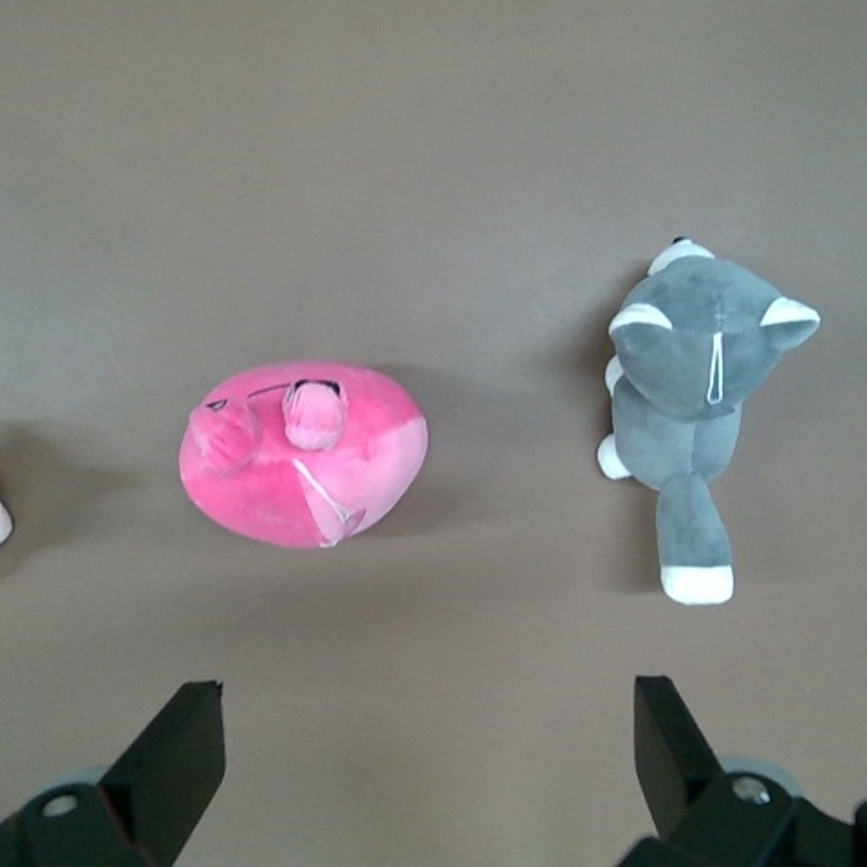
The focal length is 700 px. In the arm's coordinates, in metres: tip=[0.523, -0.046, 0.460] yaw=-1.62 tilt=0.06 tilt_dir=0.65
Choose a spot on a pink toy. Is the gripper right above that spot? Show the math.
Pink toy: pixel (300, 452)
Going straight down, the gripper lands at: (479, 467)
Gap right in the picture ≈ -0.113 m
Gap up in the picture ≈ 0.030 m
Picture right, in the arm's axes = (cos(yaw), sin(yaw)) = (cos(-1.62), sin(-1.62)) = (-0.049, -0.999)
Picture up, in the arm's axes = (-sin(yaw), cos(yaw)) = (0.999, -0.049)
Move = gap right * picture right + gap up * picture up = -0.113 * (-0.049, -0.999) + 0.030 * (0.999, -0.049) = (0.036, 0.111) m
New position = tip + move = (0.523, -0.046) + (0.036, 0.111) = (0.559, 0.065) m
Distance to move = sqrt(0.036^2 + 0.111^2) = 0.117 m
Lined up (within 0.02 m)? 0.117 >= 0.02, so no
